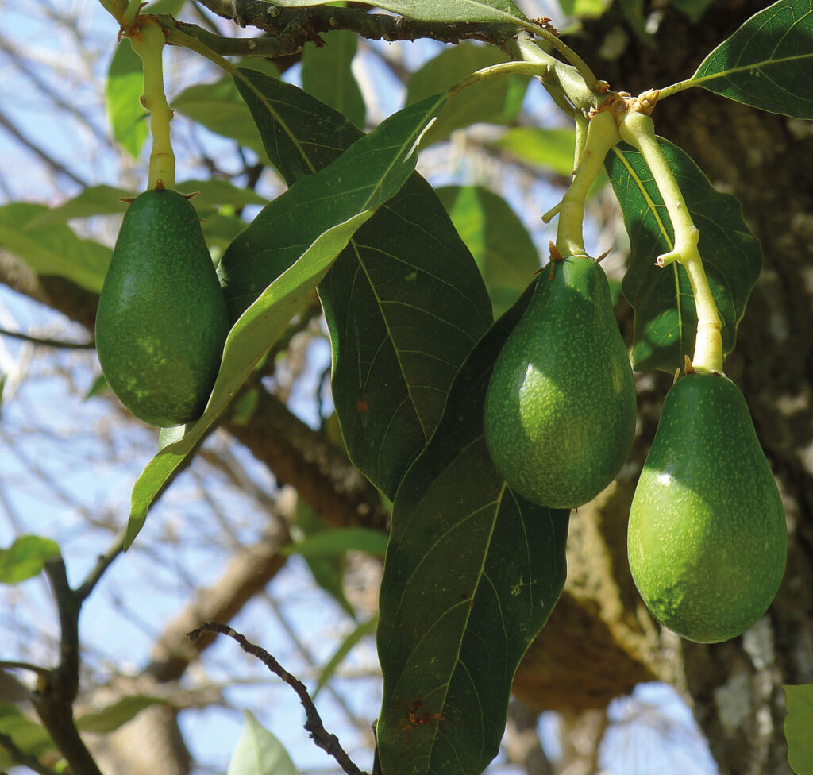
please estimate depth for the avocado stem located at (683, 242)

Roughly 522 mm.

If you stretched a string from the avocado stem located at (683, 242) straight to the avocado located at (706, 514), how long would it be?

Estimated: 106 mm.

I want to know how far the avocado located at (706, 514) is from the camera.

The avocado located at (706, 514) sits about 489 mm away.

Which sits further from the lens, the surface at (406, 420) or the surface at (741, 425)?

Farther: the surface at (406, 420)

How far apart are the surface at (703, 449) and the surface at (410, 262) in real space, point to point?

Close to 184 mm.

